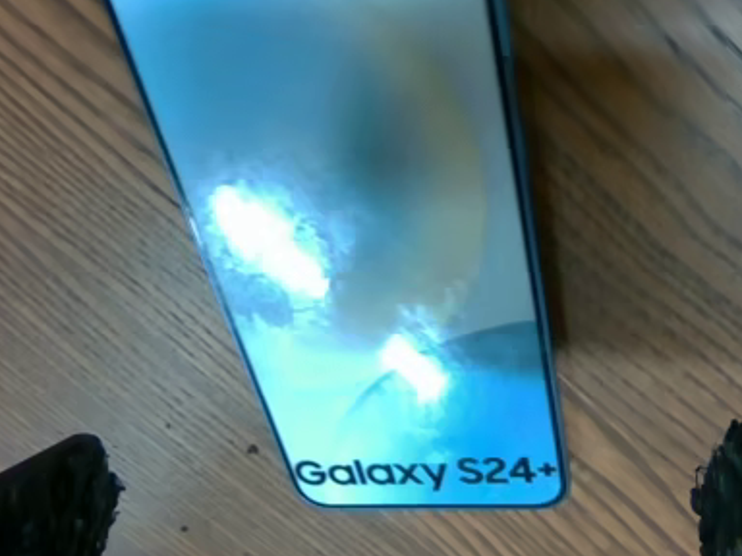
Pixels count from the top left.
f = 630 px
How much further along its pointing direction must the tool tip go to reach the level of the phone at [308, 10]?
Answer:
2.0 inches
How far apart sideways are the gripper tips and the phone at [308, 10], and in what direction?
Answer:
Left by 0.8 inches
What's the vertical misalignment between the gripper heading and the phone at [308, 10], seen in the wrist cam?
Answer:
Up by 2.4 inches
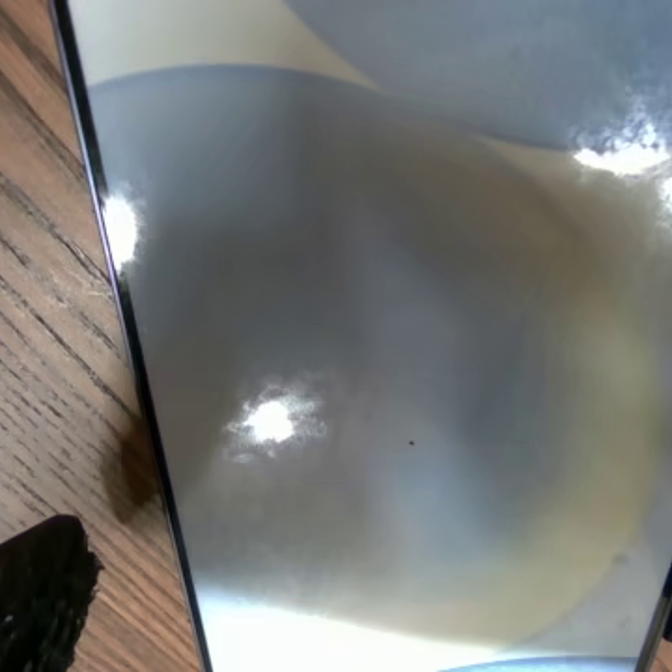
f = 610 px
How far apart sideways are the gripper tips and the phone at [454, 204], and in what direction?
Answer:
Right by 0.3 inches
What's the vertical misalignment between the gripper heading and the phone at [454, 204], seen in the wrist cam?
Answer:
Up by 2.2 inches
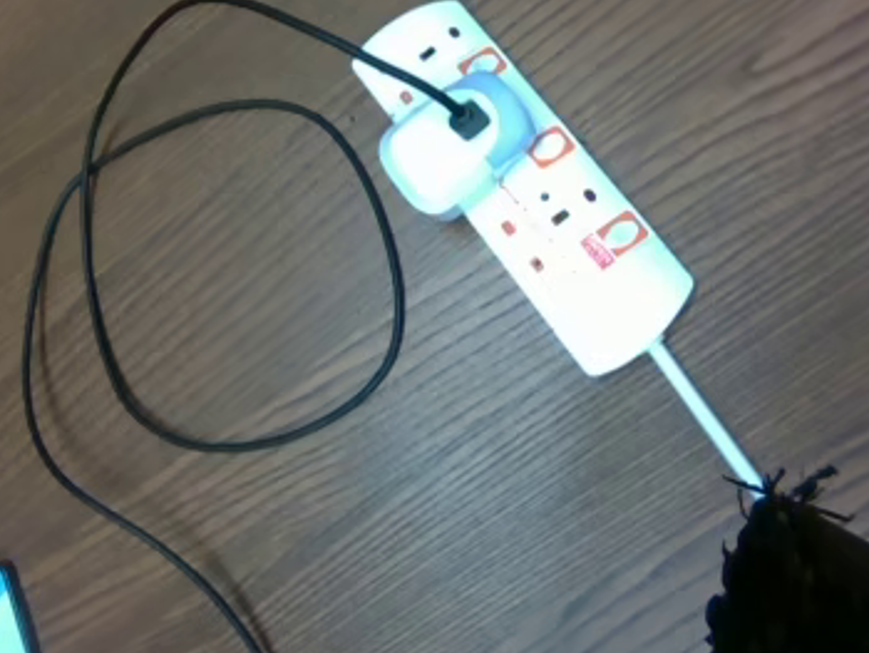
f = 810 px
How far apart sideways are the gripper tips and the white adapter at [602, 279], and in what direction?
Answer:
Right by 4.5 inches
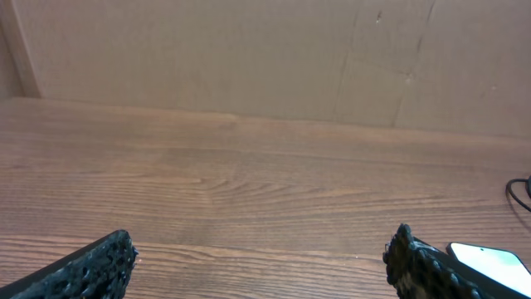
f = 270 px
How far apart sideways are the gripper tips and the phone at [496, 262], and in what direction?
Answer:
Right by 10.2 inches
